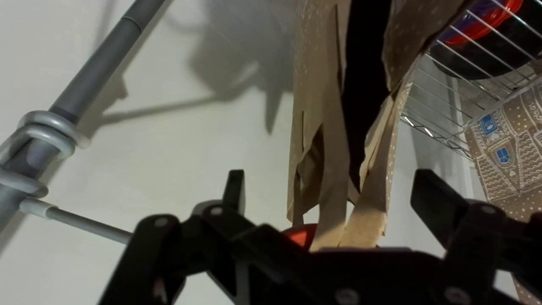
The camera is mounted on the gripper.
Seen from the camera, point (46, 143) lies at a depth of 290 millimeters.
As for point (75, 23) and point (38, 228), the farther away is point (75, 23).
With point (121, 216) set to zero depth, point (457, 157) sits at 734 millimeters.
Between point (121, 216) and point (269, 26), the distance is 570 millimeters.
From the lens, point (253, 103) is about 661 millimeters away.
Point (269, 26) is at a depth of 781 millimeters.
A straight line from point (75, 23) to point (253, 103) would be 334 millimeters long.
